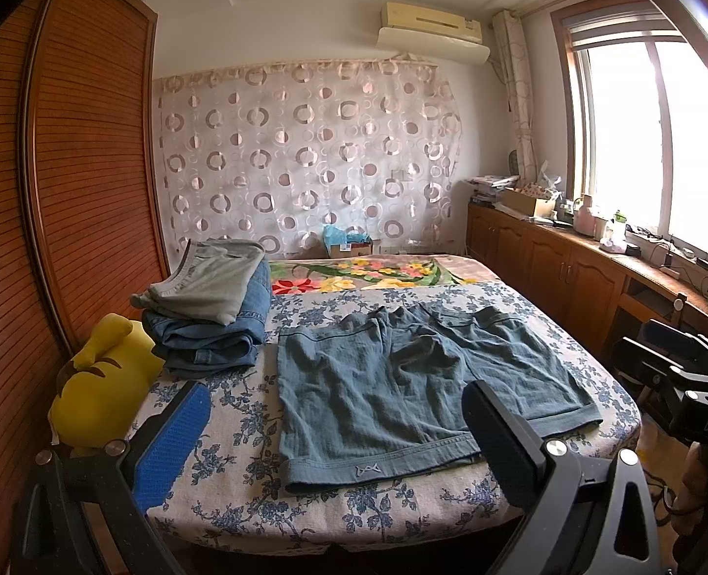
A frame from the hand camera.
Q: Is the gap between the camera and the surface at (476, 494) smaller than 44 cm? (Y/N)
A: Y
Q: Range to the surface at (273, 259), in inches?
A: The camera is 84.6 in from the surface at (273, 259).
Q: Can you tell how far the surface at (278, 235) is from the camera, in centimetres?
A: Maybe 209.3 cm.
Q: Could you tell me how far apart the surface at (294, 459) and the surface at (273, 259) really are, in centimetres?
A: Looks like 202.0 cm.
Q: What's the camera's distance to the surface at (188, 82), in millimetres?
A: Around 1544 mm.
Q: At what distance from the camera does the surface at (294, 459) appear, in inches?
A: Maybe 9.1 in.
